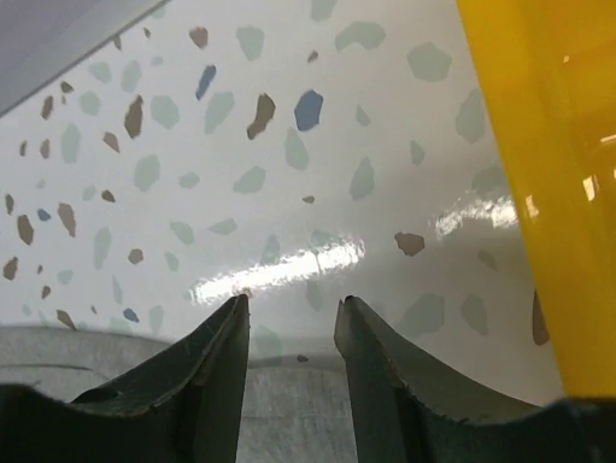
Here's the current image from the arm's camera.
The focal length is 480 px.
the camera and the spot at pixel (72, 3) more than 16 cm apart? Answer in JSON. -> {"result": true}
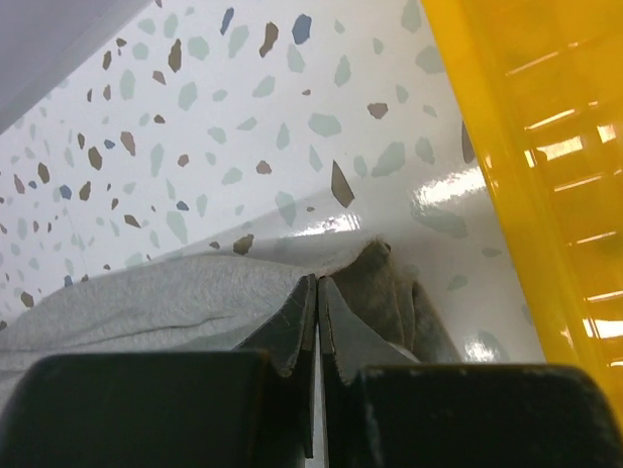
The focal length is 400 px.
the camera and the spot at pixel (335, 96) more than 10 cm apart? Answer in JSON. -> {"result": true}
